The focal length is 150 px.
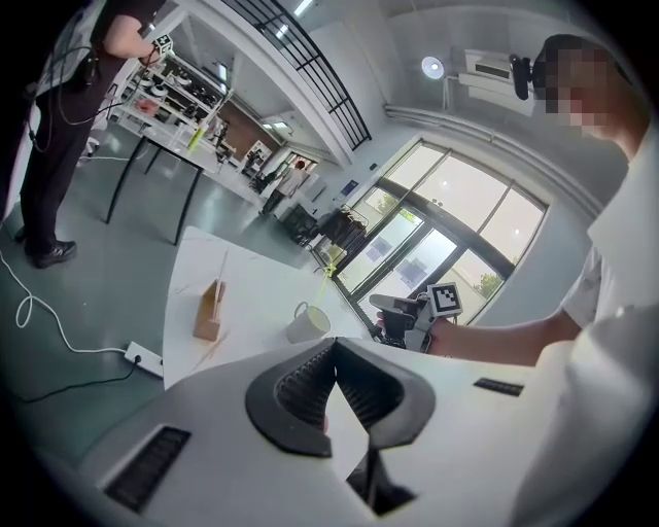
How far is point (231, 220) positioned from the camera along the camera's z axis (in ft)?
7.56

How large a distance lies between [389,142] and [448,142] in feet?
5.10

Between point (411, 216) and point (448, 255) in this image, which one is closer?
point (448, 255)

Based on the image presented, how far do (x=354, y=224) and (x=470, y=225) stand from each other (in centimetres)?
234.9

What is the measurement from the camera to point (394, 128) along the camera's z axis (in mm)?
3574

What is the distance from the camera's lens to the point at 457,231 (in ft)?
8.20

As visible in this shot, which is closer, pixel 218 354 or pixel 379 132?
pixel 218 354

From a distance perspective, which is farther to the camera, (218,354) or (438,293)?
(438,293)

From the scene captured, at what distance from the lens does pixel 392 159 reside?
344.0 centimetres

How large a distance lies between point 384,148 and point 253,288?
4.74m

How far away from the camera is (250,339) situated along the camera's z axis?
303mm

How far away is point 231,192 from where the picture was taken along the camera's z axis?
3.23m

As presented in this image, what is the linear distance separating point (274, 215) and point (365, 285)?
328.7 centimetres

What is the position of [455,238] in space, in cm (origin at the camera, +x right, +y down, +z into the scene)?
(236.7, -45.8, 251.5)

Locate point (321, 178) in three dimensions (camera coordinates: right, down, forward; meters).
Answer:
(-0.288, -2.402, 4.156)

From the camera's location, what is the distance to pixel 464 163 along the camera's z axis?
2.68 metres

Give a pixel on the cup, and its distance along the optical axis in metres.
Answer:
(307, 323), 0.370 metres

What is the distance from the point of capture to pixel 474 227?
7.820 ft
